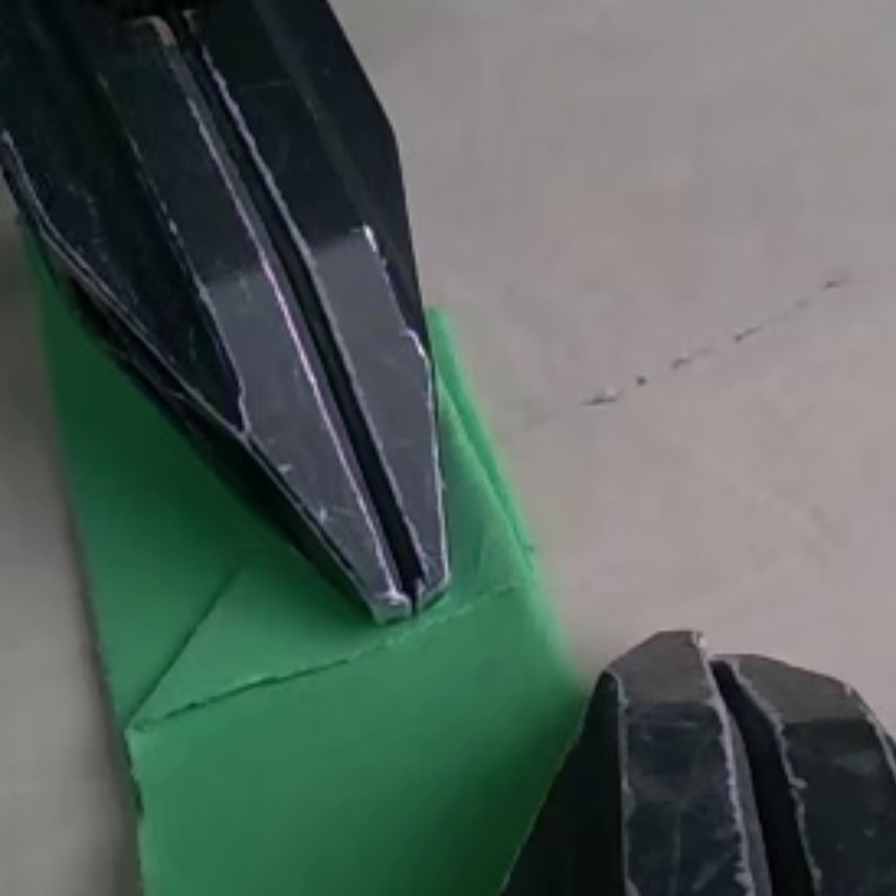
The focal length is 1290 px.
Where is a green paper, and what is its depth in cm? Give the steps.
Location: (341, 776)
Opposite edges: (133, 766), (572, 678)
Span in pixels = √((572 - 133)² + (766 - 678)²) = 448 px
Actual span ≈ 3.6 cm
Depth = focal length × actual span / span in pixels = 1290 × 3.6 / 448 = 10.4 cm
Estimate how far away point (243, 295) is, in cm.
10.5
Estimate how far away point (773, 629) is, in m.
0.12
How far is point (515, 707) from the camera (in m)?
0.11
